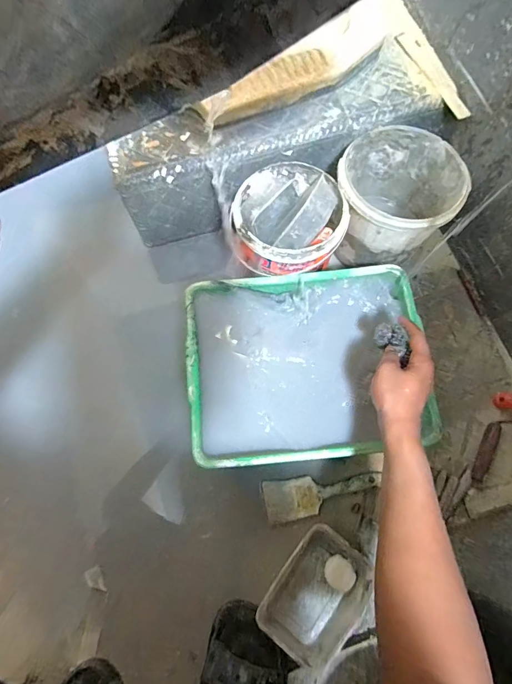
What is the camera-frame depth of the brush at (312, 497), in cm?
64.1
